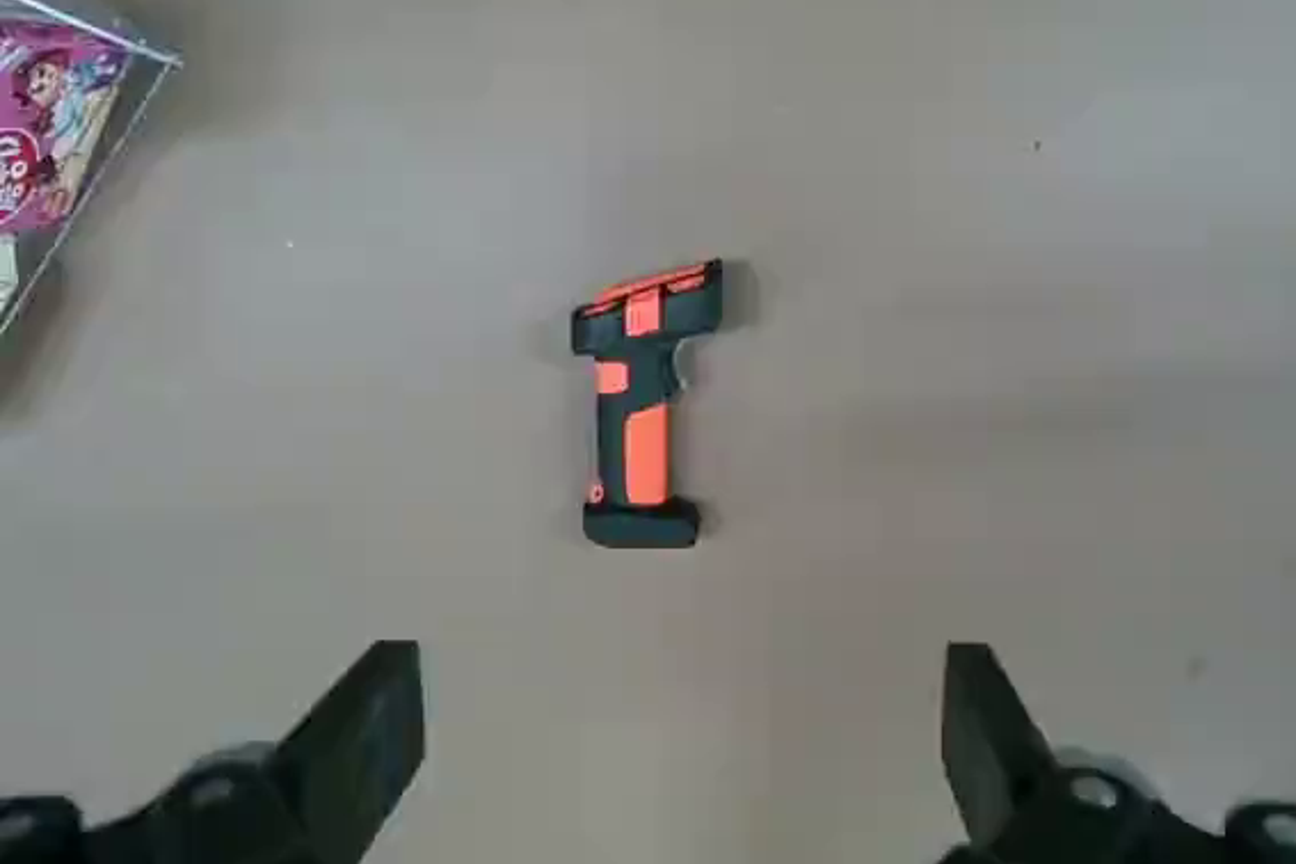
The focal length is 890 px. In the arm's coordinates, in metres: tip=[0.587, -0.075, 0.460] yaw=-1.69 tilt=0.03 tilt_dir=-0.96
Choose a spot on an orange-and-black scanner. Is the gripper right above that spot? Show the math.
Orange-and-black scanner: at (632, 328)
Spot straight below the gripper: (719, 371)
Gap right in the image: about -0.053 m
Gap up in the image: about 0.034 m
Image right, in the arm's axes = (cos(yaw), sin(yaw)) = (cos(-1.69), sin(-1.69)) = (-0.119, -0.993)
Image up, in the arm's axes = (-sin(yaw), cos(yaw)) = (0.993, -0.119)
Move = gap right * image right + gap up * image up = -0.053 * (-0.119, -0.993) + 0.034 * (0.993, -0.119) = (0.040, 0.049) m
New position = tip + move = (0.587, -0.075) + (0.040, 0.049) = (0.627, -0.026) m
Distance to move = sqrt(0.040^2 + 0.049^2) = 0.063 m
Lined up (within 0.02 m)? 0.063 >= 0.02, so no
